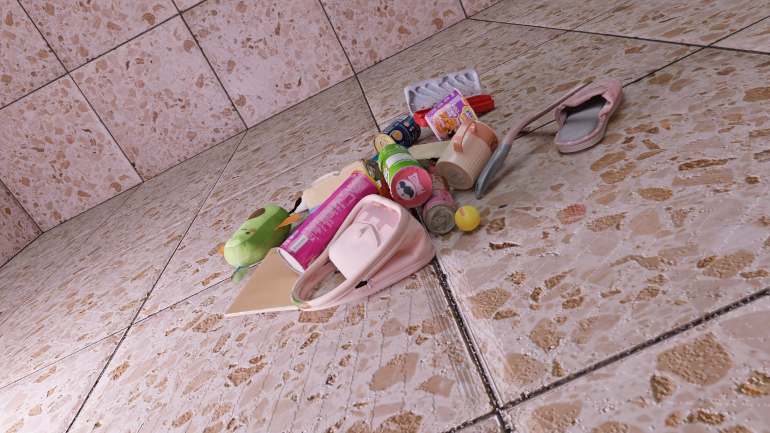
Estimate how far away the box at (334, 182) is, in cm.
118.1
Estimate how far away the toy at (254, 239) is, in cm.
120.3
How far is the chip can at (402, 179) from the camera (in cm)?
100.8
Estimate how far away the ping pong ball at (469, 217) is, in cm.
87.6
